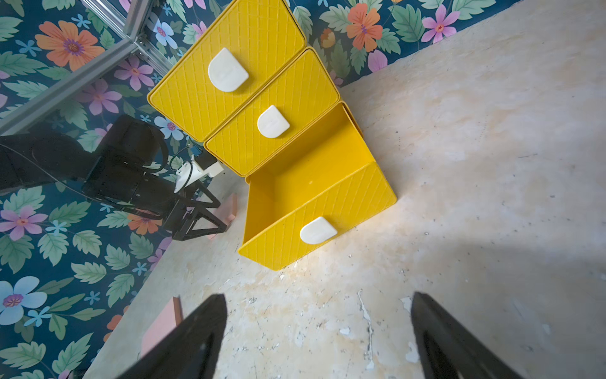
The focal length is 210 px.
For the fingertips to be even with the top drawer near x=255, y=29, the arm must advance 8.2 in.
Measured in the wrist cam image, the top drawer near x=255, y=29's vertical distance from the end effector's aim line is 4.9 in up.
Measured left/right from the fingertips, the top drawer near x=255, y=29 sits 2.5 in left.
